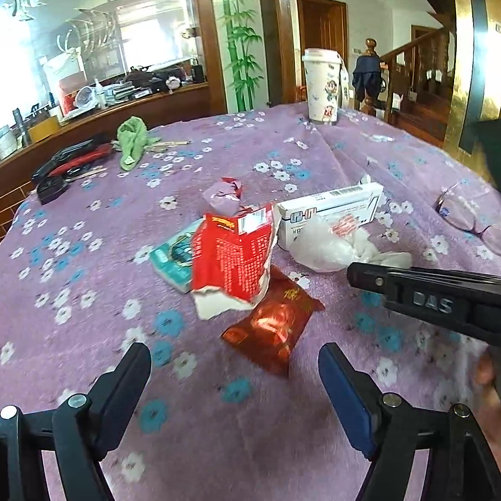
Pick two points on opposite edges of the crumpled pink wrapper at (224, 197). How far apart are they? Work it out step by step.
Real size ≈ 3.7 cm
Endpoints: (206, 202), (241, 194)
Size in the image = √((241 − 206)² + (202 − 194)²) = 36 px
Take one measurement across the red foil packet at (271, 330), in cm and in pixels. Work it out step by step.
Real size ≈ 5.9 cm
Endpoints: (250, 360), (303, 289)
Size in the image = √((303 − 250)² + (360 − 289)²) = 89 px
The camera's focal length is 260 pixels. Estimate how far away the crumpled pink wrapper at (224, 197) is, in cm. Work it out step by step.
Depth = focal length × real size ÷ size in the image = 260 × 3.7 ÷ 36 = 26.7 cm
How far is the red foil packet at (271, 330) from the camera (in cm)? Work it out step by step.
Depth = focal length × real size ÷ size in the image = 260 × 5.9 ÷ 89 = 17.2 cm
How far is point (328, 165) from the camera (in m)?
0.363
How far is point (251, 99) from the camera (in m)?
0.857
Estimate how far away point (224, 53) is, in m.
0.693
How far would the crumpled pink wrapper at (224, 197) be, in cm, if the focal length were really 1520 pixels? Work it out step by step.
Depth = focal length × real size ÷ size in the image = 1520 × 3.7 ÷ 36 = 156.2 cm
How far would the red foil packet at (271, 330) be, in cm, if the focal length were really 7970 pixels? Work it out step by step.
Depth = focal length × real size ÷ size in the image = 7970 × 5.9 ÷ 89 = 528.3 cm
